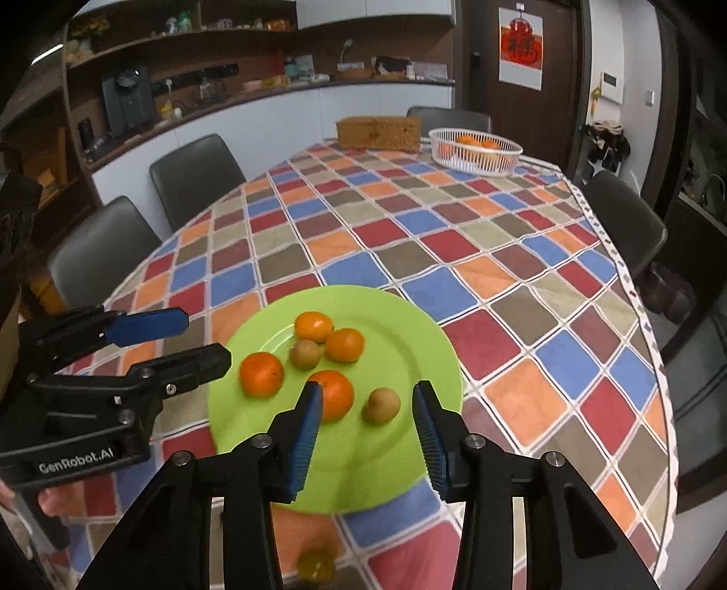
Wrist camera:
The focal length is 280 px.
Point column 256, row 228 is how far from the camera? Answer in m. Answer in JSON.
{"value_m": 0.450}
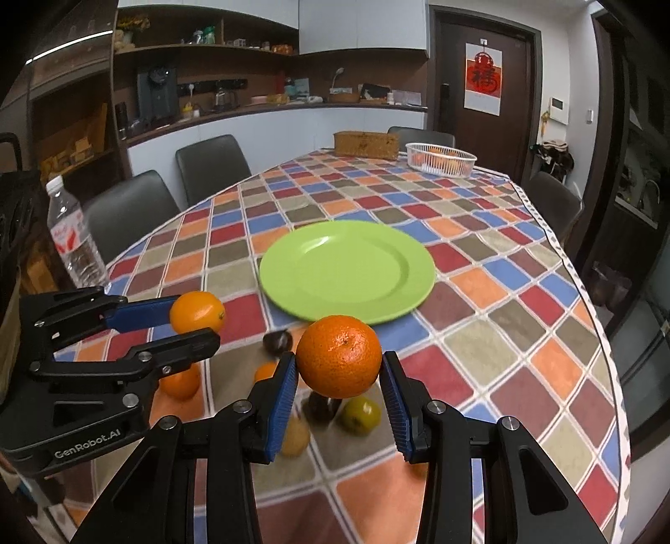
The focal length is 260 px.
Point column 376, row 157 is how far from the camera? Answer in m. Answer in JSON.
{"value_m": 0.904}
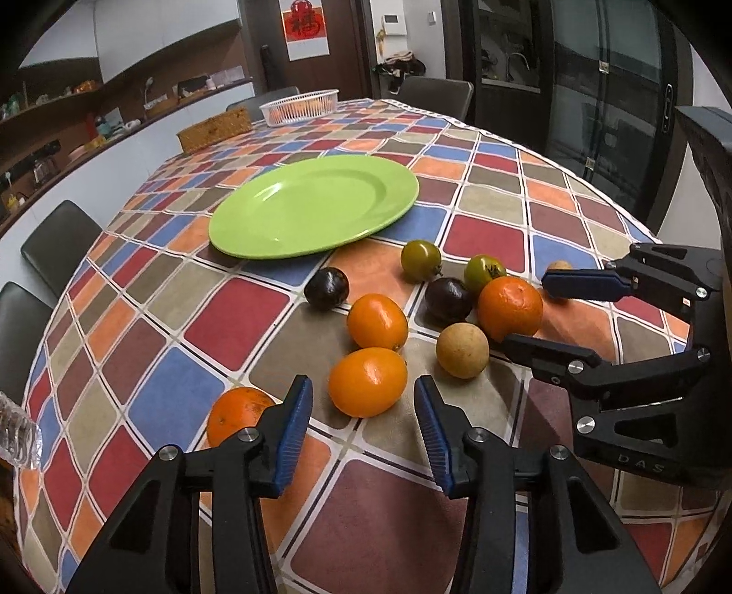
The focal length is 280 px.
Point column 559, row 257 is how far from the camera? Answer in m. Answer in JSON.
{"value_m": 0.199}
